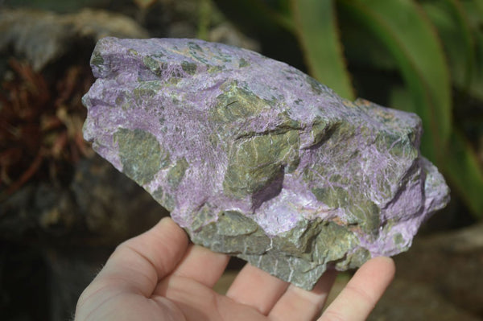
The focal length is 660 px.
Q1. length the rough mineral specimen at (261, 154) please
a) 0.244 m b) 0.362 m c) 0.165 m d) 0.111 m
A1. c

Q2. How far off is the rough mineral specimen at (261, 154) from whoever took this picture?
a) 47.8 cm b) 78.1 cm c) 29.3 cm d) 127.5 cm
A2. c

